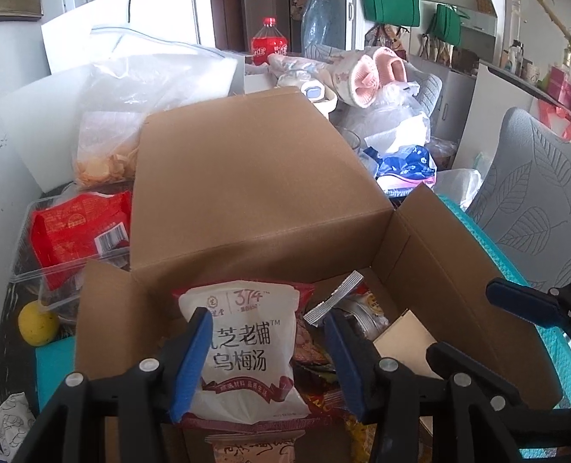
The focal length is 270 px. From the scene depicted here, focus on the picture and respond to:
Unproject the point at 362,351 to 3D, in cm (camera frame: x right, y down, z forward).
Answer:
(2.8, 4.3, 8.6)

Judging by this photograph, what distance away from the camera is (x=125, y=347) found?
13.6cm

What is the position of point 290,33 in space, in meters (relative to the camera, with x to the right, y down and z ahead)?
(0.099, -2.053, 2.167)

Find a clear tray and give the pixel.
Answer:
(26, 273)

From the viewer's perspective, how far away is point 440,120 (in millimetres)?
1575

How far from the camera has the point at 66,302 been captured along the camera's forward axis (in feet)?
0.676

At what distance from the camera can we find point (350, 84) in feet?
1.189

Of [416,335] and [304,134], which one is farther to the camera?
[304,134]

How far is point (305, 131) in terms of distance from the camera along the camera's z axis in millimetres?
284

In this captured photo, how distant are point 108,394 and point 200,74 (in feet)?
1.198

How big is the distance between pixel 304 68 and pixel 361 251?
329mm

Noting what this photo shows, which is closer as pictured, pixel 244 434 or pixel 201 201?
pixel 244 434

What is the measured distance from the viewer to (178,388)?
66mm

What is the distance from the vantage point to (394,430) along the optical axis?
0.049 m

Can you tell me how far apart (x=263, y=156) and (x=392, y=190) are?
226 millimetres

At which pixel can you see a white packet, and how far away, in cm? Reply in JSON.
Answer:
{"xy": [246, 359], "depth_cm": 13.9}

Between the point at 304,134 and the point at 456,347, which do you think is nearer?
the point at 456,347

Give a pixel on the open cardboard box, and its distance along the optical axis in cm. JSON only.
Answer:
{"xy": [259, 195], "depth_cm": 22.2}

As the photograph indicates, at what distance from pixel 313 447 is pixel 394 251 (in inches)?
7.56

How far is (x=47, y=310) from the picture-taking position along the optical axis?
0.636 ft

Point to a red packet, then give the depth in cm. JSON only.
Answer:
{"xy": [73, 234], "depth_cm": 22.7}
